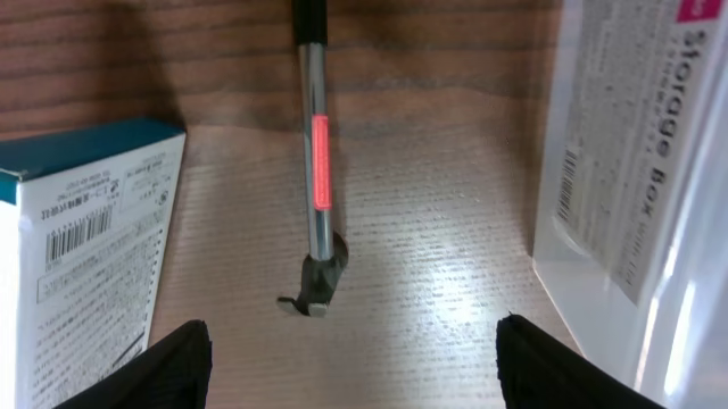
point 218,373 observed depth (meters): 0.214
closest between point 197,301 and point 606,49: point 606,49
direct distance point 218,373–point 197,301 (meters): 0.050
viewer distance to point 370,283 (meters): 0.190
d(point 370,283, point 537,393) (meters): 0.119
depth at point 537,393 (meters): 0.077
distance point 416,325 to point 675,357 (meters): 0.132
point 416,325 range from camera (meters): 0.200
